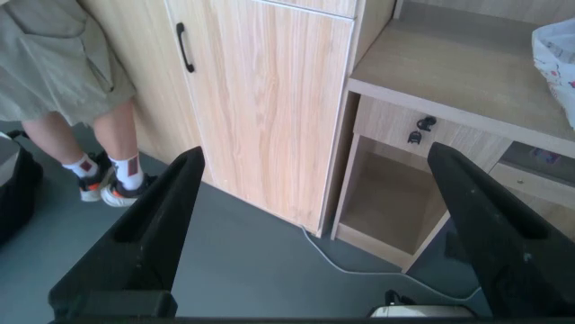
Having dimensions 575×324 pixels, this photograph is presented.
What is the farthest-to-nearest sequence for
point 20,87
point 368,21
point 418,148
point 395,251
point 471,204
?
point 395,251, point 20,87, point 418,148, point 368,21, point 471,204

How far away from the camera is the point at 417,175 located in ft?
3.469

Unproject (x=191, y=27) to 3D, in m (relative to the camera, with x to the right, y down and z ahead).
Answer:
(-0.203, -0.304, 0.637)

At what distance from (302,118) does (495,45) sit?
452 mm

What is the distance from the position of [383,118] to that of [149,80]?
644 millimetres

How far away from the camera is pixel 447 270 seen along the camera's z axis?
0.967 m

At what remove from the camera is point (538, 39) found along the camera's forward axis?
560 millimetres

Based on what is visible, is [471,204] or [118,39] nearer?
[471,204]

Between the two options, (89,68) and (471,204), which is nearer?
(471,204)

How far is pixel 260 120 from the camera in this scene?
0.736 metres

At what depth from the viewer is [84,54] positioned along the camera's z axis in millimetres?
726

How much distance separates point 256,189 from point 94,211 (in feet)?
1.957

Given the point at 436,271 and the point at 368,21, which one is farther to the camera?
the point at 436,271

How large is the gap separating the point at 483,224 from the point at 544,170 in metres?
0.609

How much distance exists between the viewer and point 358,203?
995 millimetres

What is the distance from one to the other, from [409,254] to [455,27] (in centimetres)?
62.7

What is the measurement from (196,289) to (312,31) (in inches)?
31.70

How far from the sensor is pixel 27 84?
28.11 inches

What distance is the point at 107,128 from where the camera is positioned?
83.1cm

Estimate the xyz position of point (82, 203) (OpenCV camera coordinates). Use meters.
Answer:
(-0.735, 0.129, 1.065)

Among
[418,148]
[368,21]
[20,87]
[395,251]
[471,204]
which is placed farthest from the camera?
[395,251]

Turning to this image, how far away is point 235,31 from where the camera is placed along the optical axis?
0.596 metres

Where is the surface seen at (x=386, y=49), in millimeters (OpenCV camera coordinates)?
(215, -253, 626)
